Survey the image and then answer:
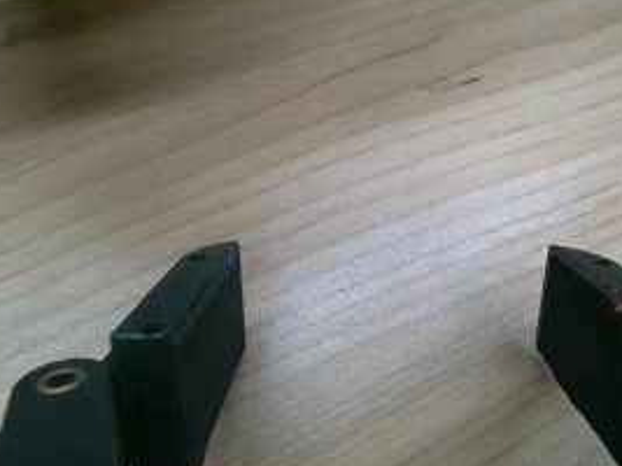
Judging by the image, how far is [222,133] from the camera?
138 millimetres

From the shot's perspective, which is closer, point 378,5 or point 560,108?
point 560,108

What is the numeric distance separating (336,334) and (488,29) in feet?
0.378

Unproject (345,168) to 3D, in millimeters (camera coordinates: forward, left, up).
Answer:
(131, -9, 16)

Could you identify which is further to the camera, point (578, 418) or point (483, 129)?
point (483, 129)

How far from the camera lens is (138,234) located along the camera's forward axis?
4.80 inches

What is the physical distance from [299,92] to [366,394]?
0.088 metres

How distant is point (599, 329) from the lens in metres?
0.073

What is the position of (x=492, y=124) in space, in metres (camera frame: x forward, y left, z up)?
(0.139, -0.051, 0.030)

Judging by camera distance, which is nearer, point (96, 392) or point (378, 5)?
point (96, 392)

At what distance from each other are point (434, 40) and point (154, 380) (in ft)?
0.446

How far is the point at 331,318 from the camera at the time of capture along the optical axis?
0.359ft

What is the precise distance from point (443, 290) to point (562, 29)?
0.352ft

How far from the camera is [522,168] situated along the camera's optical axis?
0.131 m

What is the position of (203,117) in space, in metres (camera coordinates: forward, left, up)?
(0.142, 0.029, 0.031)

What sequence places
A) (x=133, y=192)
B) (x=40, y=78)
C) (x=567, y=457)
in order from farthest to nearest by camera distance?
(x=40, y=78) → (x=133, y=192) → (x=567, y=457)

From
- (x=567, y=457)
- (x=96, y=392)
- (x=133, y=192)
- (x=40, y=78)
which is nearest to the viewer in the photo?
(x=96, y=392)

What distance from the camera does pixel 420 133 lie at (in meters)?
0.138

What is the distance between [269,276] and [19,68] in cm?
10.1

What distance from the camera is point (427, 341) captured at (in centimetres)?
10.6

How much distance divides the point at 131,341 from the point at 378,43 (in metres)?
0.126

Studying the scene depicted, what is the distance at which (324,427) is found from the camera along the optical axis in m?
0.097

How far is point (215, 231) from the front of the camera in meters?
0.122
